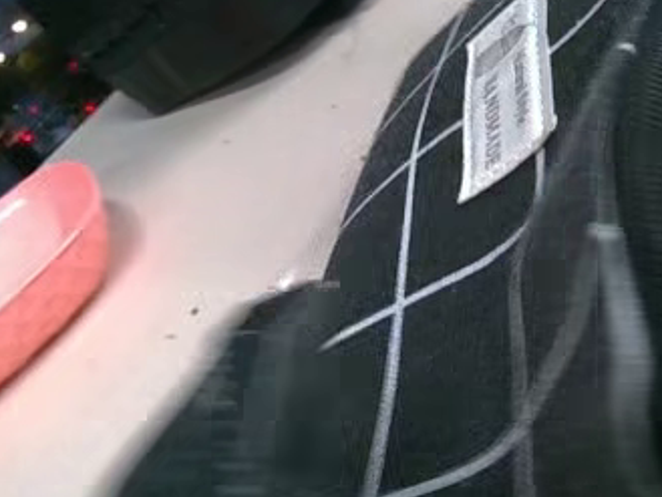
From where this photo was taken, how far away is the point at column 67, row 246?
12.4in
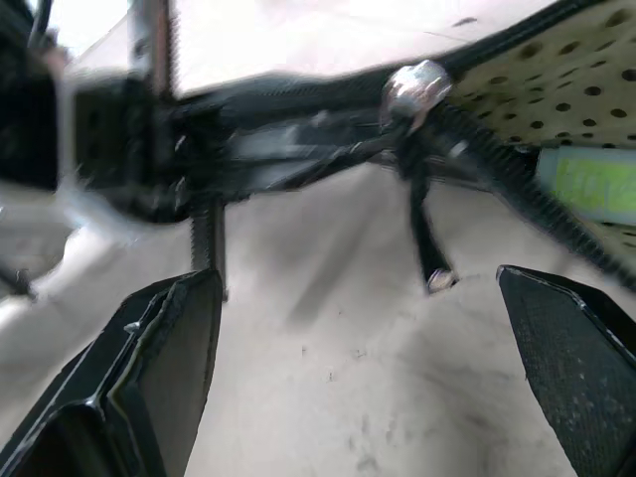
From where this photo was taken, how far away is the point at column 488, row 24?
9.1in
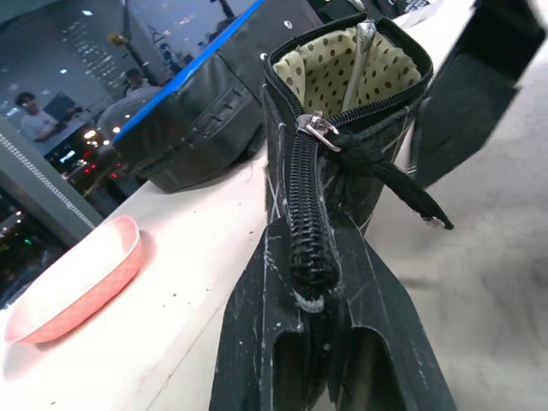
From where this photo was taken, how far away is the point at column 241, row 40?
16.4in
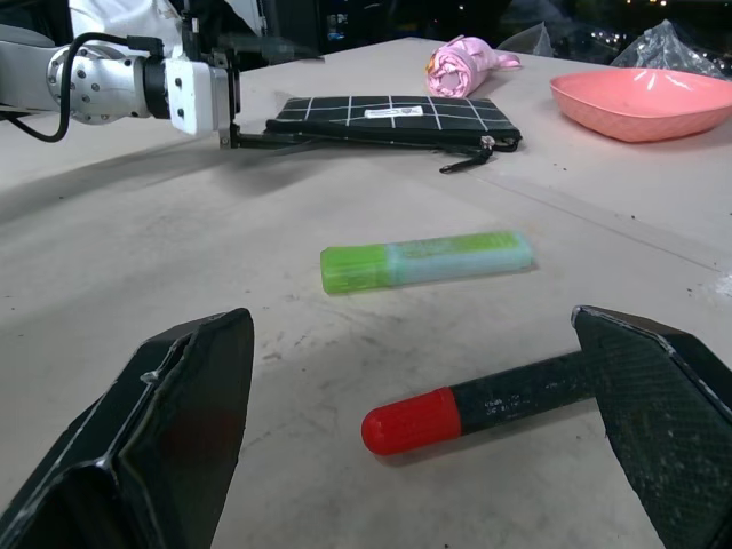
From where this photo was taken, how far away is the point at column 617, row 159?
14.1in
